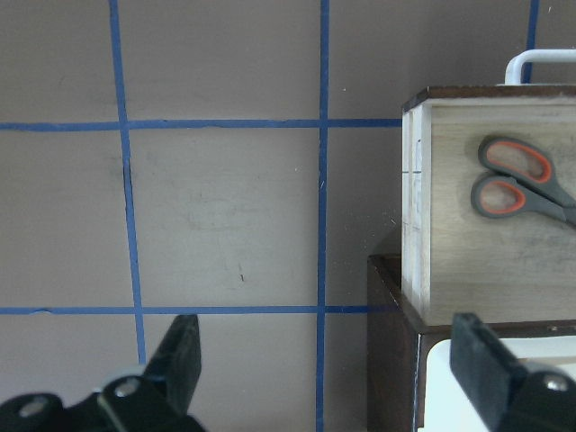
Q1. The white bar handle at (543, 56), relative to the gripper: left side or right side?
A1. right

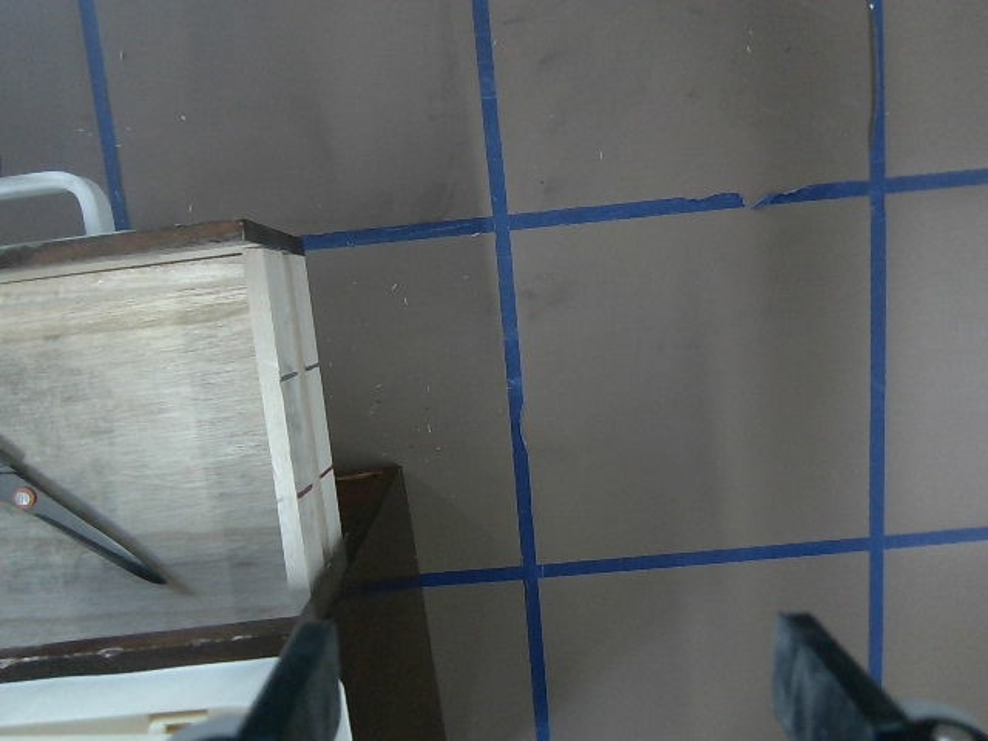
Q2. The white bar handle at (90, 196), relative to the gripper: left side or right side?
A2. left

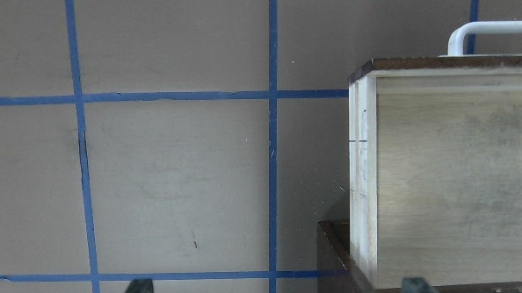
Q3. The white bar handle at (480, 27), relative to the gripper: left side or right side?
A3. right

